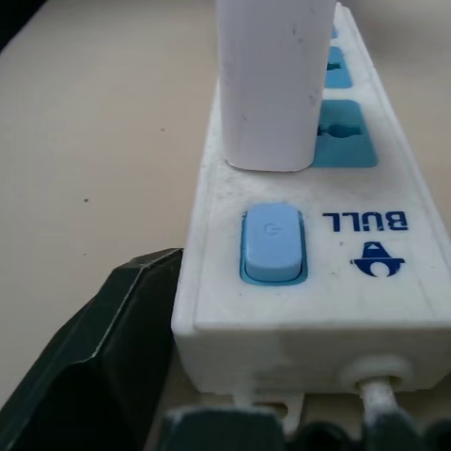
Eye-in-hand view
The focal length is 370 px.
Is the breadth of the blue switch located at x=274, y=244 smaller than 1.2 inches? (yes/no)
yes

Say the depth of the blue switch located at x=274, y=244.
approx. 2.9 inches

